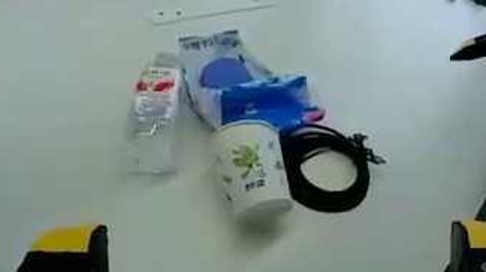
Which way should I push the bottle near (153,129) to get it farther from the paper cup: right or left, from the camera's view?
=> left
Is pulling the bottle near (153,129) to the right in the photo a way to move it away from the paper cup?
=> no
